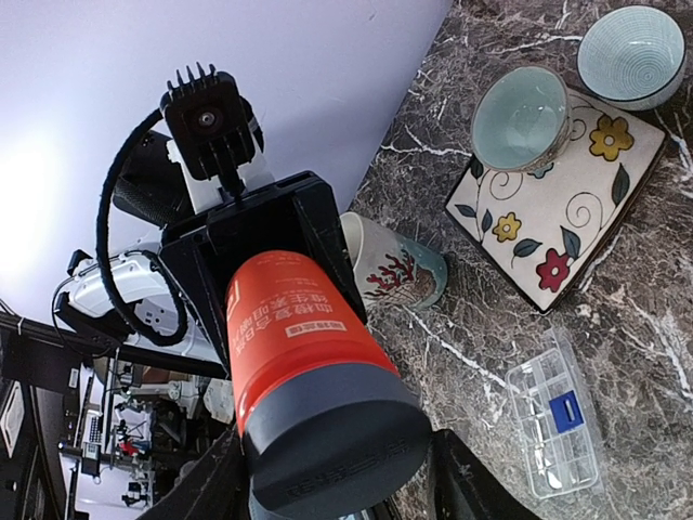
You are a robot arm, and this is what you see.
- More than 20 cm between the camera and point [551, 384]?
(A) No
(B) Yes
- B
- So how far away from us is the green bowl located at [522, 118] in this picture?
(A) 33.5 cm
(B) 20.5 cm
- A
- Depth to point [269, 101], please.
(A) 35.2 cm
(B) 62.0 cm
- B
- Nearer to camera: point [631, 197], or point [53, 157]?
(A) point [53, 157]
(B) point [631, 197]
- B
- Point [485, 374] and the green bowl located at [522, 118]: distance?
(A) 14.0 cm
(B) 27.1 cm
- B
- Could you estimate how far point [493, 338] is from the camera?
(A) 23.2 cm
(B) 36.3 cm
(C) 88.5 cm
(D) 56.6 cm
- B
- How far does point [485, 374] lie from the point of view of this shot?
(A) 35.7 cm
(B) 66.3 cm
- A
